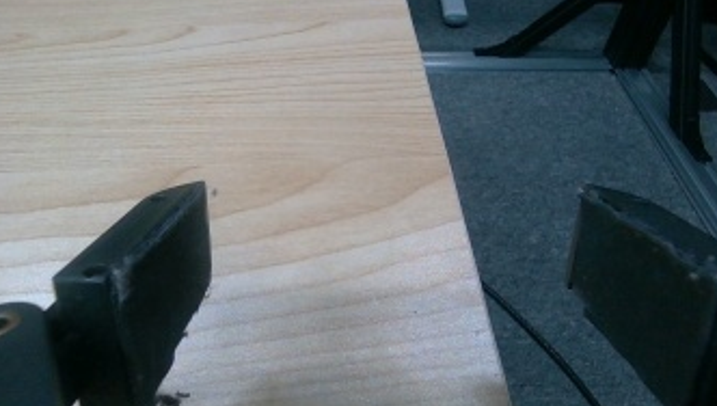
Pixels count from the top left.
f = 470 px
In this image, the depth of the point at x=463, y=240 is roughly 15 cm.
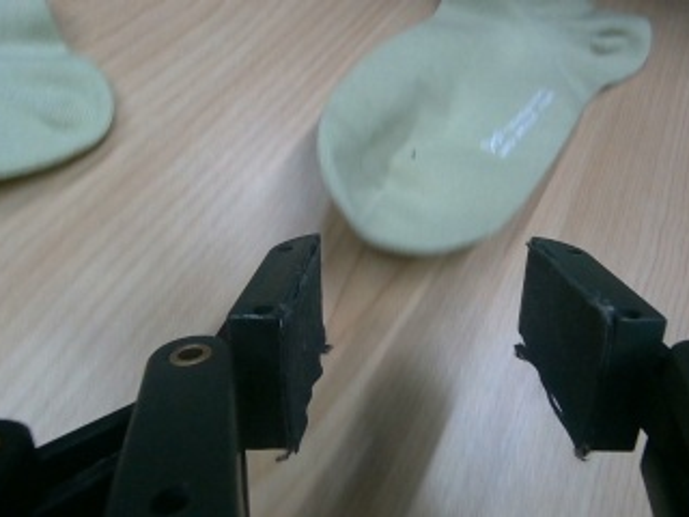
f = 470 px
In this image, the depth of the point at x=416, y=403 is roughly 12 cm.
